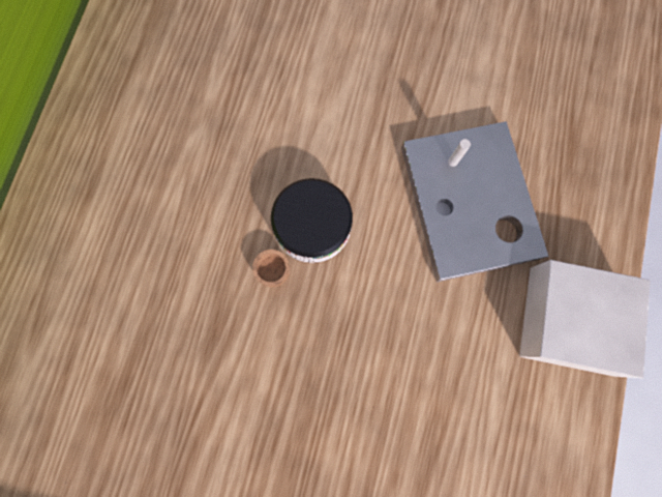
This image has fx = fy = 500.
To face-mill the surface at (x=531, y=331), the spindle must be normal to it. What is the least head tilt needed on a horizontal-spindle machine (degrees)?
0 degrees
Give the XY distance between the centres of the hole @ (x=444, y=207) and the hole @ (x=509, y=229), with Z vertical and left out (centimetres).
7.2 cm
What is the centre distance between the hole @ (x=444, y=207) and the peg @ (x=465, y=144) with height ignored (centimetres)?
5.3 cm
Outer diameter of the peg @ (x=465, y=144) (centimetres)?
1.0 cm
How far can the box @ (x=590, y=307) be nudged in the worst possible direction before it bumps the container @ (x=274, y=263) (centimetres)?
25.3 cm
